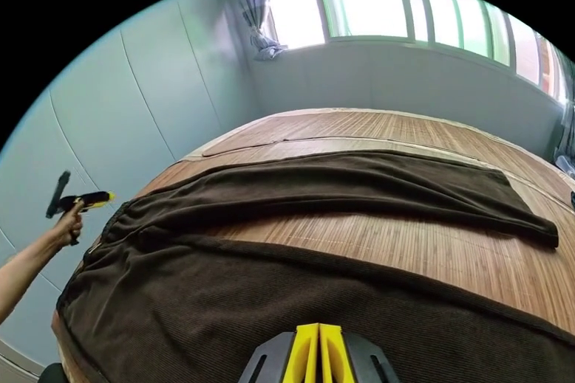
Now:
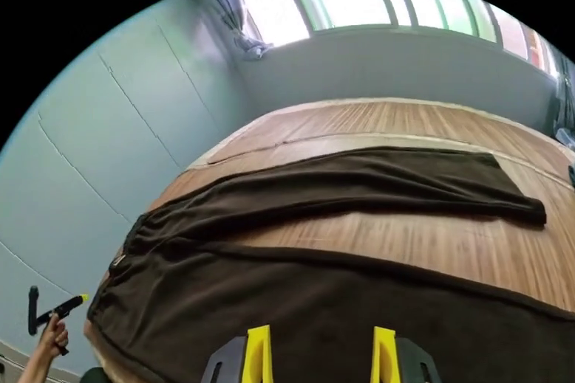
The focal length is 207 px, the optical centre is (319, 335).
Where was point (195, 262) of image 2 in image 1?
[167, 254]
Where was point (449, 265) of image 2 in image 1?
[468, 282]
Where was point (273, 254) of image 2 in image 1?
[258, 250]
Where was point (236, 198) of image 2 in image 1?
[223, 189]
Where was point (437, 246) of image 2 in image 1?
[454, 260]
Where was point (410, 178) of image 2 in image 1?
[420, 185]
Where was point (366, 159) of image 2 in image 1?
[373, 160]
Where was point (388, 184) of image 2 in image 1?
[396, 187]
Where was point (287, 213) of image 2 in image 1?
[280, 207]
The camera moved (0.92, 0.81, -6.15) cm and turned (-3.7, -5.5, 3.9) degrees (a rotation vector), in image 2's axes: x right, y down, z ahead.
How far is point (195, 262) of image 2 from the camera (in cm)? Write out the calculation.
In image 1: (167, 254)
Lens distortion: too large to triangulate
Depth ~ 35.2 cm
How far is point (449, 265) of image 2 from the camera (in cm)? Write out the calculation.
In image 1: (468, 282)
Lens distortion: too large to triangulate
Depth ~ 24.0 cm
